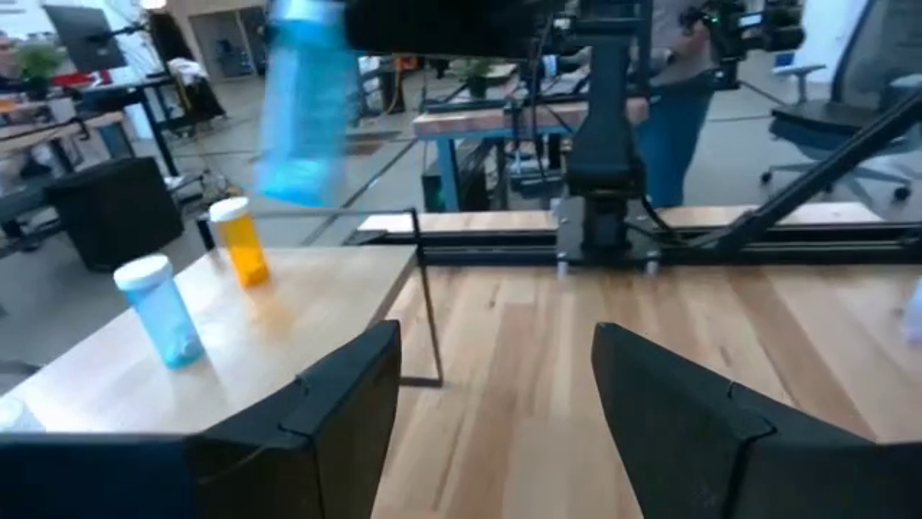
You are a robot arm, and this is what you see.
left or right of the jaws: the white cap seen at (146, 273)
left
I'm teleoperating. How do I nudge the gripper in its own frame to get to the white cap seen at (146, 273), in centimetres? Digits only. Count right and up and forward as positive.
[-18.2, -3.5, 13.6]
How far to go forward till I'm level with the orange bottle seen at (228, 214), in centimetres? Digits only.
22.1
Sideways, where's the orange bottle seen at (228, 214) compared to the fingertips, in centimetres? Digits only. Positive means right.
-17.7
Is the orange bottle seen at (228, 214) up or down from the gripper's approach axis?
down
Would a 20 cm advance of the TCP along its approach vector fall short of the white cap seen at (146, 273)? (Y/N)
N.
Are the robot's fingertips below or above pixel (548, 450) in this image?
Above.
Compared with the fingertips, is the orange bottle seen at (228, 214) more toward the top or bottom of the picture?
Top.
